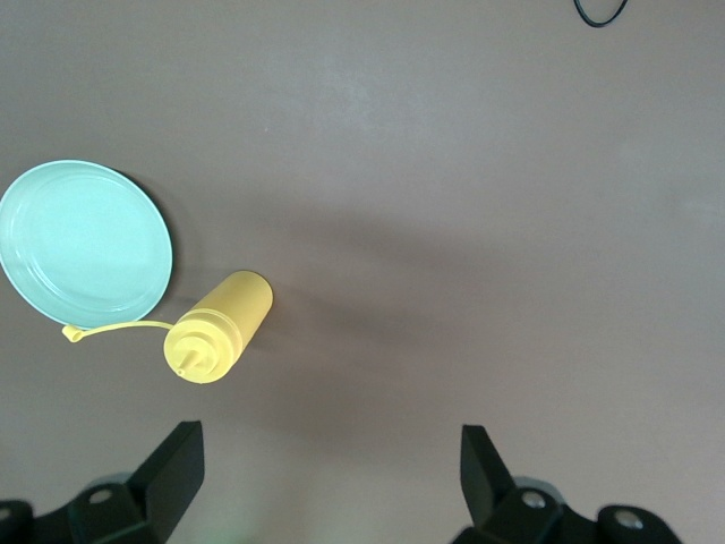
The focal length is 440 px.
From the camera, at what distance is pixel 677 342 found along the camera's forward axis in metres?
0.558

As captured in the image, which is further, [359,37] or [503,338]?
[503,338]

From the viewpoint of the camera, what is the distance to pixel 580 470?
24.04 inches

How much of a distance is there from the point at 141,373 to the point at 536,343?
1.677 ft

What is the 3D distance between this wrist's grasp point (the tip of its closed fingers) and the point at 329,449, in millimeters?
471

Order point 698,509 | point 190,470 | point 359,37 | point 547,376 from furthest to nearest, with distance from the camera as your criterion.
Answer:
point 698,509
point 547,376
point 359,37
point 190,470

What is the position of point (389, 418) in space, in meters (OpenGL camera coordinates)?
(0.032, -0.193, -0.585)

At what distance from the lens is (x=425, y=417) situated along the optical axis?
1.919 ft

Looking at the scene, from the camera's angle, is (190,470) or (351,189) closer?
(190,470)

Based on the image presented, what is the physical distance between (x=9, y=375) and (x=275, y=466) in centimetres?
36.7

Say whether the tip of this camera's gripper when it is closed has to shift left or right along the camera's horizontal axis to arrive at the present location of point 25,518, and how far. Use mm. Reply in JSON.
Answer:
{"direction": "left", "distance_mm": 69}

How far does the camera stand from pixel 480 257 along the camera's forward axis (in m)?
0.526

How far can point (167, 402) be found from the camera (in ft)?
1.894

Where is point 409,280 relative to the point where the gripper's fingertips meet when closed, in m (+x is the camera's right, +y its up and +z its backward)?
(0.064, 0.052, -0.369)

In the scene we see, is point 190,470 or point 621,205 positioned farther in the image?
point 621,205

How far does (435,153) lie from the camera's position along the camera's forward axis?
0.494 meters

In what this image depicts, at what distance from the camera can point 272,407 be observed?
22.82 inches

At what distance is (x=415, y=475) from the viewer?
2.000 ft

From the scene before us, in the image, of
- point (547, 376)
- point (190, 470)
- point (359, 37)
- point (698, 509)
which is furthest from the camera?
point (698, 509)

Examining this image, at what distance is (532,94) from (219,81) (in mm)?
343

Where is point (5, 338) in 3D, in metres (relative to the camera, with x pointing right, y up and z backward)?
(-0.458, -0.082, -0.552)

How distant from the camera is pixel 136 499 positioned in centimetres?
11.2

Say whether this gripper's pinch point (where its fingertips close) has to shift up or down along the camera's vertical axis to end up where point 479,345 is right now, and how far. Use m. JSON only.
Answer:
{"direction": "down", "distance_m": 0.031}

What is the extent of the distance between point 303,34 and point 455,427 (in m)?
0.514

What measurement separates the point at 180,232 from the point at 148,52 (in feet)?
0.643

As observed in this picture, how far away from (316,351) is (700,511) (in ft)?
1.981

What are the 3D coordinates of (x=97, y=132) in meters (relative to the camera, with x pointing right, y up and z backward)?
(-0.300, 0.159, -0.487)
